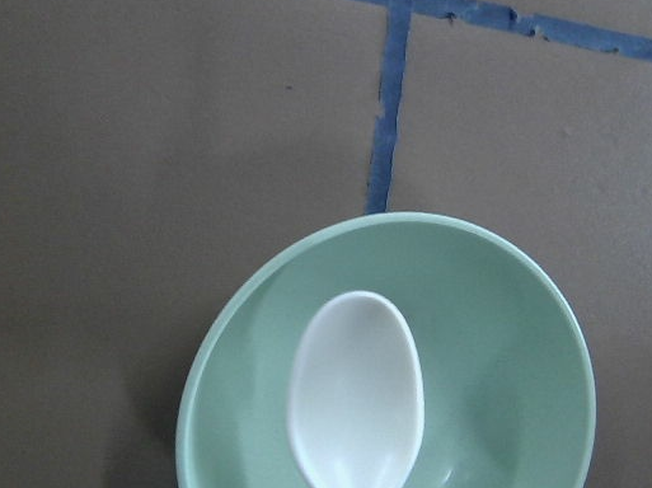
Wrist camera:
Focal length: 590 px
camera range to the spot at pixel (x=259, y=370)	8.2 inches
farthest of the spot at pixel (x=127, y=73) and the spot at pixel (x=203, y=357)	the spot at pixel (x=127, y=73)
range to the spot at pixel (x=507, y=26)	9.7 inches
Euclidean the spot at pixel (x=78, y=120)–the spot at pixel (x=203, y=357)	4.0 inches
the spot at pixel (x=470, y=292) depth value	8.5 inches
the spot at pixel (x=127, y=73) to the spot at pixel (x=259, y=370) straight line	4.6 inches
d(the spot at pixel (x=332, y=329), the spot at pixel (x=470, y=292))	2.8 inches
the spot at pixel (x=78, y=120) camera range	8.2 inches
